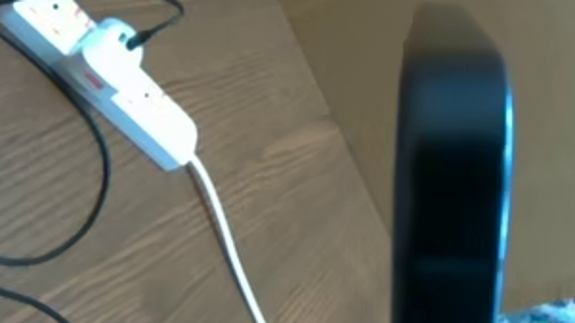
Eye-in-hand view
Depth comparison of the phone seen at (453,255) and point (323,94): the farther is point (323,94).
The distance between the lens and point (352,255) is 927 mm.
The distance of point (476,278) from the phone seen at (453,255) is about 3 mm.
